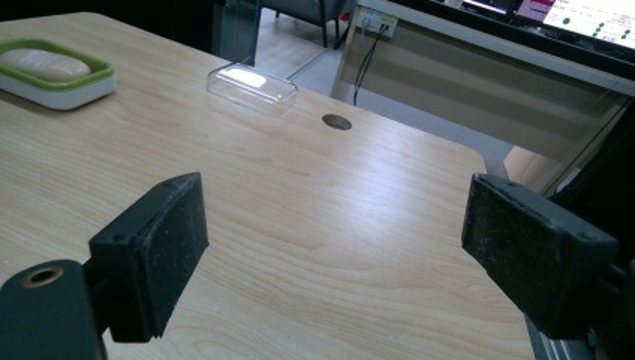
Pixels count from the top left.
If I'm looking through this camera, how far away is the surface at (217, 306)?
23.9 centimeters
If I'm looking through this camera, how far away is the surface at (15, 263)?
23.0 centimeters
If I'm looking through this camera, how far away is the surface at (405, 26)?
137.1 centimeters
If I'm looking through this camera, how far away is the surface at (223, 290)?
25.1 centimeters
If I'm looking through this camera, how far away is the surface at (517, 35)?
134.6 centimeters
If I'm looking through this camera, how far away is the surface at (141, 330)?
6.7 centimeters
what's the real distance the surface at (15, 263) to the surface at (517, 35)
167.4 centimeters
Taking 9.6 centimeters as the threshold, is the surface at (301, 338) beyond it from the camera? Yes or no?
yes
